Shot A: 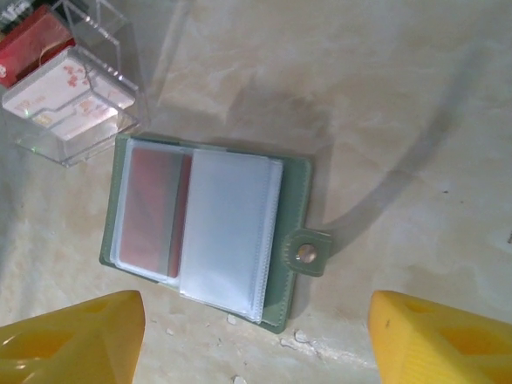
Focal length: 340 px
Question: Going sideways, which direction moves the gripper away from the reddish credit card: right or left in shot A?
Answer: right

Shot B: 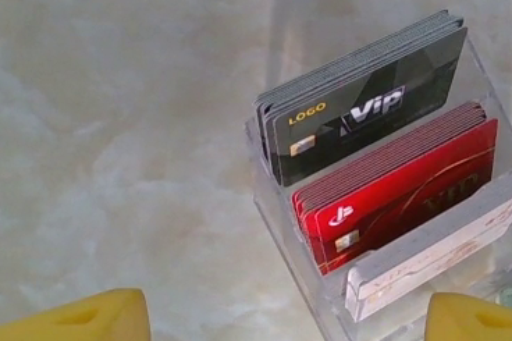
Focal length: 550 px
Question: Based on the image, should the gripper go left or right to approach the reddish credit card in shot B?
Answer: right

